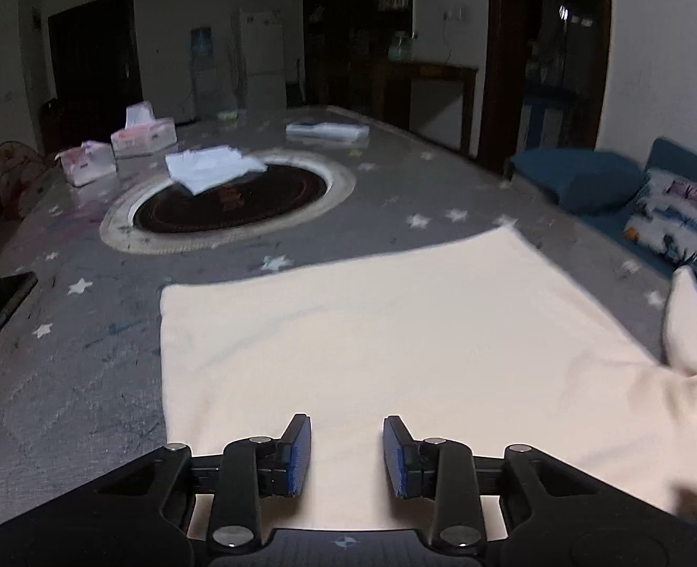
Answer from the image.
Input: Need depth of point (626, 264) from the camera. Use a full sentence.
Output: The estimated depth of point (626, 264) from the camera is 31.5 centimetres.
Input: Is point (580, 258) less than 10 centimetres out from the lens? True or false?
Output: false
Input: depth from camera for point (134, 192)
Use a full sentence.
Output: Measured from the camera, point (134, 192) is 49.0 centimetres away.
